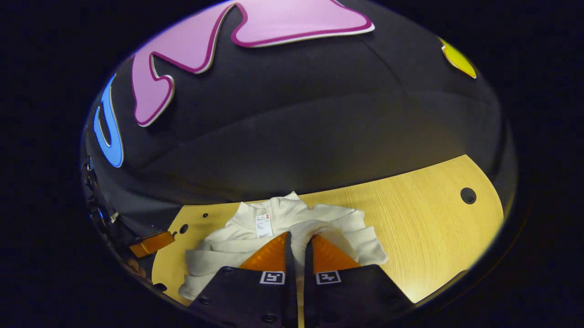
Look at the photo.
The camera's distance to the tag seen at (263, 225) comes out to 12.1in.
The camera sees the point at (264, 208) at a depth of 13.8in.
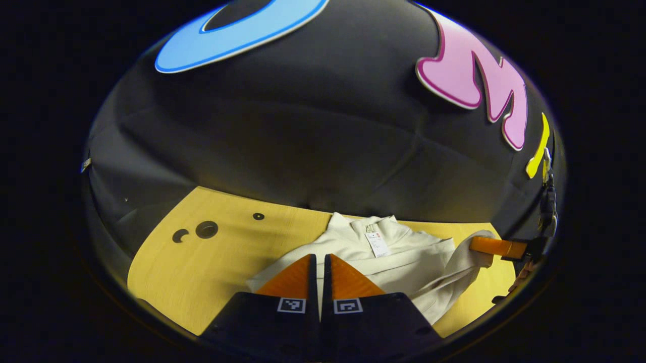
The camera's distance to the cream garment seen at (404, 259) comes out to 10.8in.
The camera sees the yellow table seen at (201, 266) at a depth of 7.7in.
